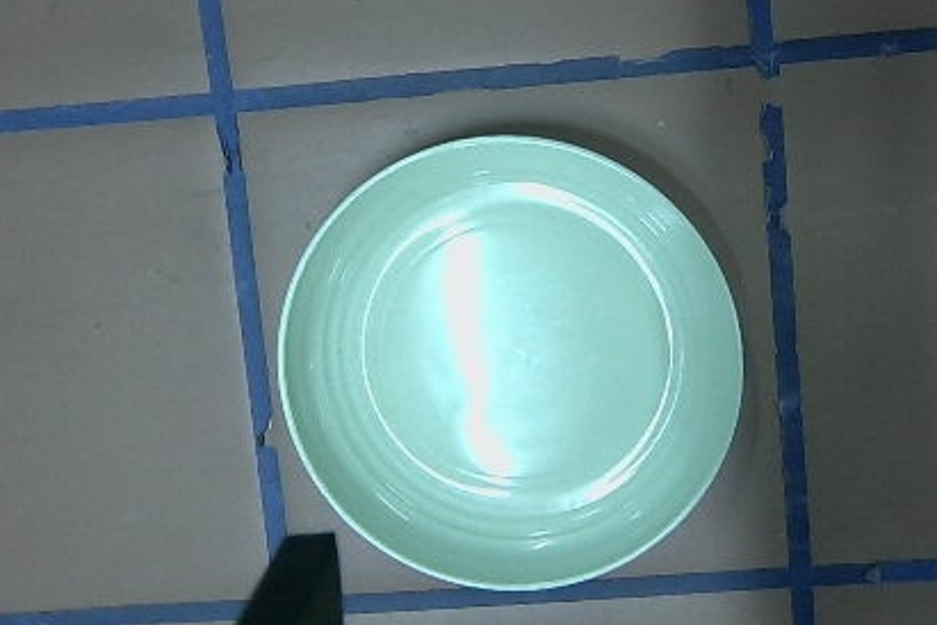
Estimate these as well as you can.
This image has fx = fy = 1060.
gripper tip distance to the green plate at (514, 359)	324 mm
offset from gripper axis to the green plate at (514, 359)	41 mm left; 62 mm down
